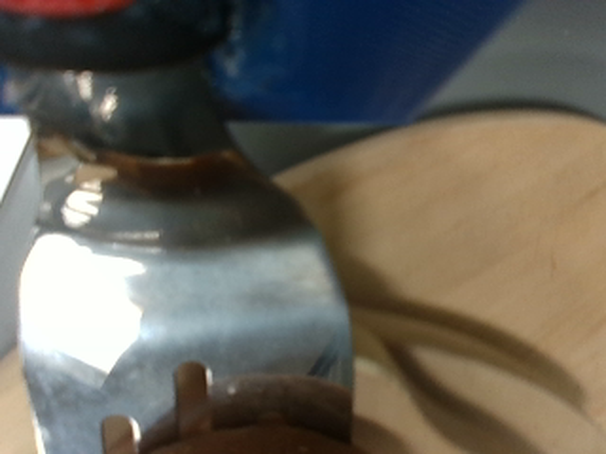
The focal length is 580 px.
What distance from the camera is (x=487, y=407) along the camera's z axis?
0.11 m

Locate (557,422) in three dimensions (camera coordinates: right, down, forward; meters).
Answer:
(0.048, 0.039, 0.114)

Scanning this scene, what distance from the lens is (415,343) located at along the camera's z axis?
0.345ft

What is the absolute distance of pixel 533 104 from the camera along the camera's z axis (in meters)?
0.13

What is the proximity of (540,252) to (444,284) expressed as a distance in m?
0.02

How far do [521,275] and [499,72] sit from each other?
44 mm

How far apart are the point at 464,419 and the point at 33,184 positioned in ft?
0.31

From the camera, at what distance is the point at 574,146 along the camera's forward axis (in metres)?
0.12

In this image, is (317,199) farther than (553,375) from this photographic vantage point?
No

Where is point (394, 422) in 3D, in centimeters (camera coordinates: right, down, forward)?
(1.3, 3.0, 8.9)

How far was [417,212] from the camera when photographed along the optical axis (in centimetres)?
11.4

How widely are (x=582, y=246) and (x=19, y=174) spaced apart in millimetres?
116

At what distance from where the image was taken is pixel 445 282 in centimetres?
11.9

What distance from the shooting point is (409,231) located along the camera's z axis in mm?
114

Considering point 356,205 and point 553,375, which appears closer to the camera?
point 356,205

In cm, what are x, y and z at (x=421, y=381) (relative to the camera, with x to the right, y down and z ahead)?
(2.0, 2.8, 10.5)

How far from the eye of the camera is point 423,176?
0.366 ft

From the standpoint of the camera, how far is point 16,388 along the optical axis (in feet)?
0.36
